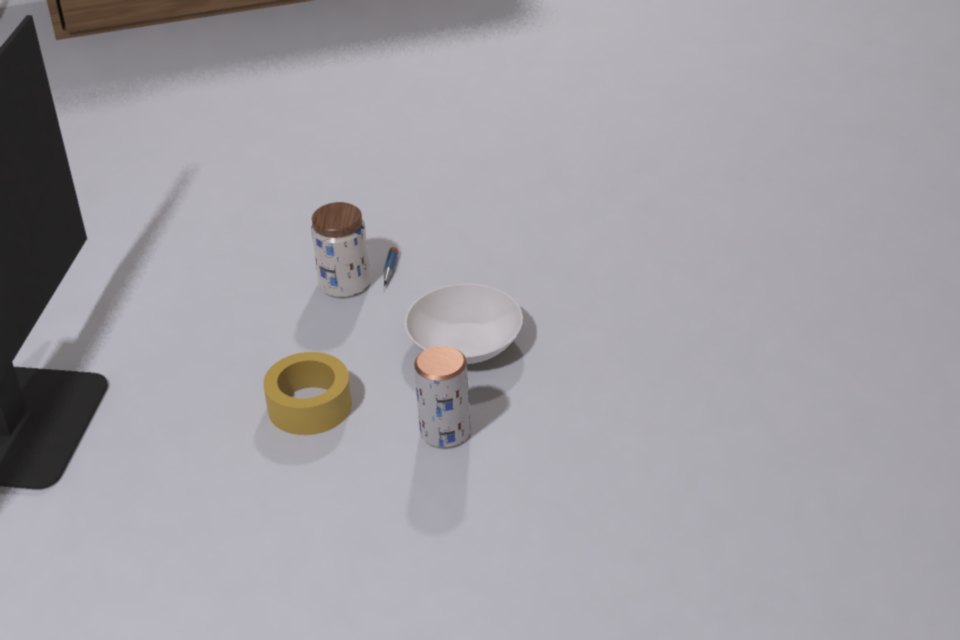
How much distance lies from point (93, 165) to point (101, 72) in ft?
1.037

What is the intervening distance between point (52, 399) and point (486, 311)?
60.4 cm

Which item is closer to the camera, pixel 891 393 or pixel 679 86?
pixel 891 393

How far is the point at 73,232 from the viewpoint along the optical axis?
210.4cm

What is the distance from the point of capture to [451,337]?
83.01 inches

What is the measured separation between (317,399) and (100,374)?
1.085 feet

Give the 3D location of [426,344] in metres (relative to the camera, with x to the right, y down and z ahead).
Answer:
(-0.074, 0.034, 2.087)

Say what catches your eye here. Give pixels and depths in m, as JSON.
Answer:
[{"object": "jar", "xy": [340, 249], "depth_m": 2.136}]

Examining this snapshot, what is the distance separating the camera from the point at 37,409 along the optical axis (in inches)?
79.31

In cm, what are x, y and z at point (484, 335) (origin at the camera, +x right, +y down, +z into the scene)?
(0.6, 2.2, 210.9)

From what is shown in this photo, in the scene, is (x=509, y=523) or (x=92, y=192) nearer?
(x=509, y=523)

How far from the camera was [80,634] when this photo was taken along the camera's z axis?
1724mm

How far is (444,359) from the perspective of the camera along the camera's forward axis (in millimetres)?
1889

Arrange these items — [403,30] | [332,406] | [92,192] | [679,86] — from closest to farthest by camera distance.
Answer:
1. [332,406]
2. [92,192]
3. [679,86]
4. [403,30]

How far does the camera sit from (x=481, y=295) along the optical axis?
2.136m

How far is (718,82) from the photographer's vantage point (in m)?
2.634

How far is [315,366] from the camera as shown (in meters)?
2.018

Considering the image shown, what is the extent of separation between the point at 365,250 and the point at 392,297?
8.0 cm
